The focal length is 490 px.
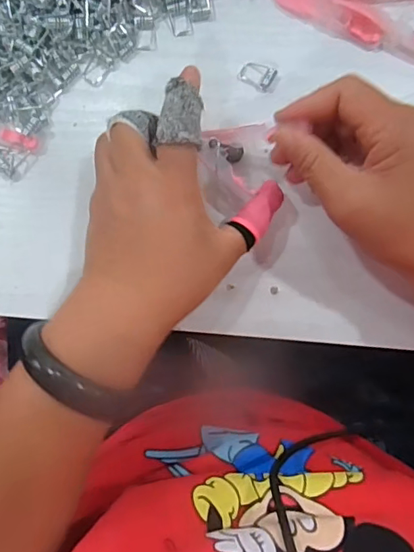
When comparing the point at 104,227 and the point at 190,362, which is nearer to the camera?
the point at 104,227

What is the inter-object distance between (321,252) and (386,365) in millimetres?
202

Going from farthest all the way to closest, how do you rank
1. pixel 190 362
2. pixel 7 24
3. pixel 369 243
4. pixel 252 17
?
pixel 190 362
pixel 252 17
pixel 7 24
pixel 369 243

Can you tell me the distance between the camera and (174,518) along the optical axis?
0.29 metres

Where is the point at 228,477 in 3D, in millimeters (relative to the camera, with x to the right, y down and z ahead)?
(12, 122, 330)

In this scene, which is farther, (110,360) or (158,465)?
(158,465)

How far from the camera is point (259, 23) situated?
322mm

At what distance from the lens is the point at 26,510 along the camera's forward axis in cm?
25.8

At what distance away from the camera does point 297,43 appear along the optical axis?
32.2 centimetres

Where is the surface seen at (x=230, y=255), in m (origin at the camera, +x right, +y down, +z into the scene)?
(0.013, -0.012, 0.279)

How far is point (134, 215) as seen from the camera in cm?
25.4

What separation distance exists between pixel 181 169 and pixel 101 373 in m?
0.11

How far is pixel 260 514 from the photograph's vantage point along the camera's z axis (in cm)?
31.3

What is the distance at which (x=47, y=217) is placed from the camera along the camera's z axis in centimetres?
30.9

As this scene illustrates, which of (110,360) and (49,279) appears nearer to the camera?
(110,360)

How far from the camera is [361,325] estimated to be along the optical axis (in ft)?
1.03

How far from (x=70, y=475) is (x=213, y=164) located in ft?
0.62

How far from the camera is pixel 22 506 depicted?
25.6 centimetres

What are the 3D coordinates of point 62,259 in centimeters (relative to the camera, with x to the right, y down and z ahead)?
(-9.1, -1.1, 30.8)

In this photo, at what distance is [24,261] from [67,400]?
97 millimetres

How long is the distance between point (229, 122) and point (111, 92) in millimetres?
83

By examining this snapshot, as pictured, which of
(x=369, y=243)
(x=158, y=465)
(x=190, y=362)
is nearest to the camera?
(x=369, y=243)

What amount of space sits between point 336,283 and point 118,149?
0.16 metres
